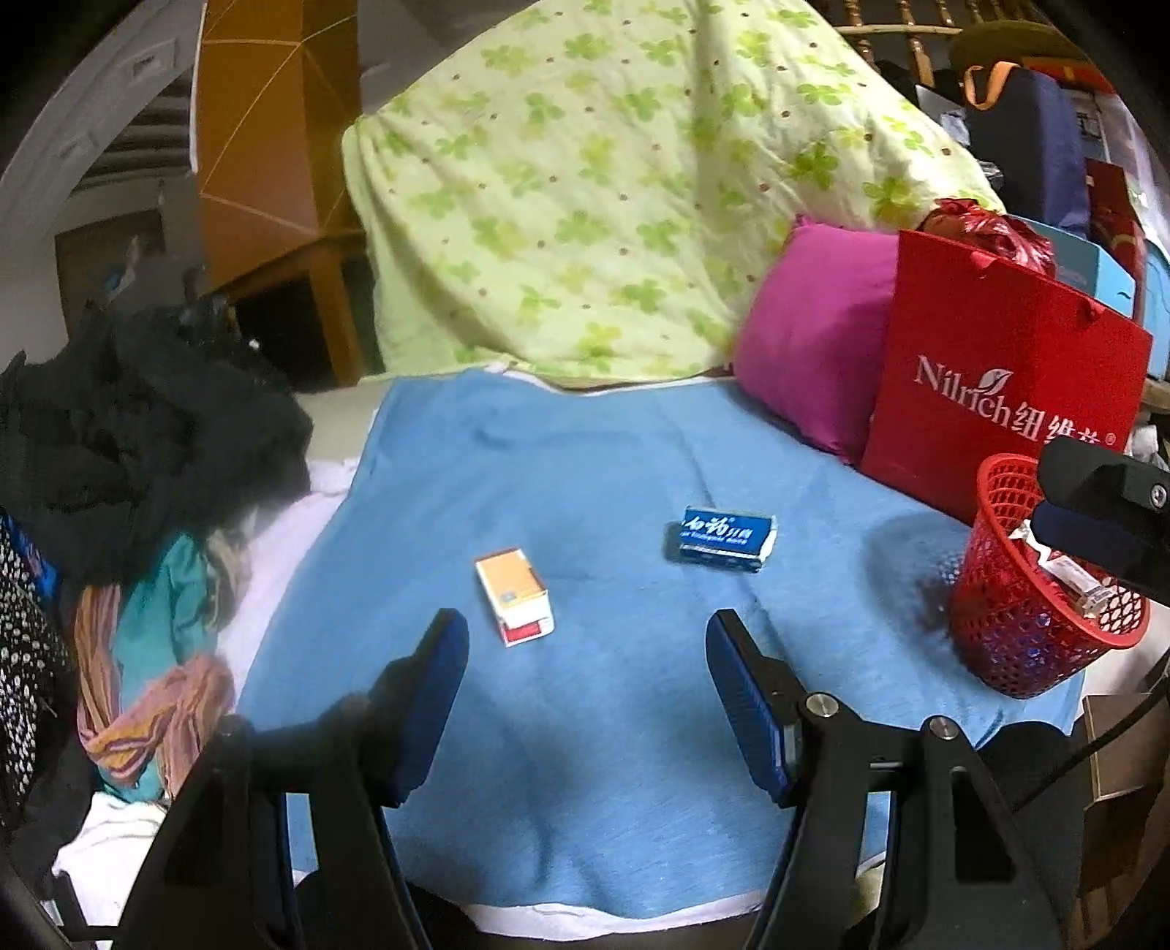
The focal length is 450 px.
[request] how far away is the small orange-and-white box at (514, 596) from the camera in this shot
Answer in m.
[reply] It's roughly 0.370 meters from the lens.
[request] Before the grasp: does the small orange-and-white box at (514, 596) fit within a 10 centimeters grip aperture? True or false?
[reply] True
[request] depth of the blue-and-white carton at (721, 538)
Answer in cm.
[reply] 40.5 centimeters from the camera.
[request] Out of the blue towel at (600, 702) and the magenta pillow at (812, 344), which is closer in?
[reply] The closer one is the blue towel.
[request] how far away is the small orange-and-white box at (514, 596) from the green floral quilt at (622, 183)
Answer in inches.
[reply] Approximately 39.7 inches.
